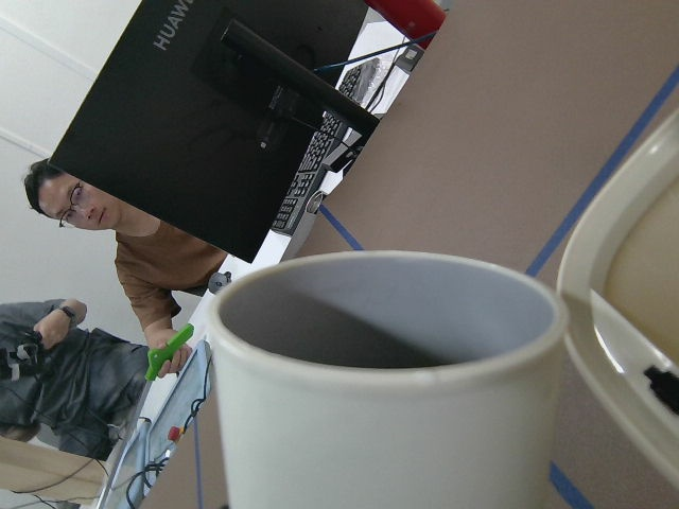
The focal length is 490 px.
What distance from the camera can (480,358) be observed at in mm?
146

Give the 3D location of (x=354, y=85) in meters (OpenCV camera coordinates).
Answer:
(0.032, -0.377, 1.103)

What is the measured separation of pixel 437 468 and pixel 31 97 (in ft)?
8.55

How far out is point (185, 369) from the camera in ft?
3.98

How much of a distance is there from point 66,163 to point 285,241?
52.3 cm

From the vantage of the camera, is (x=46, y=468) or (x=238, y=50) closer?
(x=238, y=50)

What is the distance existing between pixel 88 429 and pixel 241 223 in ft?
4.55

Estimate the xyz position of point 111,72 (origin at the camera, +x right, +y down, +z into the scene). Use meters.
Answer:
(-0.311, -0.245, 0.665)

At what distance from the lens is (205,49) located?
726 millimetres

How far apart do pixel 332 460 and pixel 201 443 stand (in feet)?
2.35

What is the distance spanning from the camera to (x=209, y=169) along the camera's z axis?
2.440ft

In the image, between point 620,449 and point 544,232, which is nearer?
point 620,449

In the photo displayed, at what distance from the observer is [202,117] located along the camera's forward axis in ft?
2.40

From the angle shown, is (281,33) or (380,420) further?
(281,33)

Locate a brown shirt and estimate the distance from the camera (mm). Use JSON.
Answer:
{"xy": [148, 265], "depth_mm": 1573}

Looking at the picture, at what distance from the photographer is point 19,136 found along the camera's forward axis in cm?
219.6

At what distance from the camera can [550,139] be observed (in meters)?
0.41

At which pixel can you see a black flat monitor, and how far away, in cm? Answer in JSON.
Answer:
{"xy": [223, 105], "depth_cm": 74.7}

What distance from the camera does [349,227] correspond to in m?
0.64
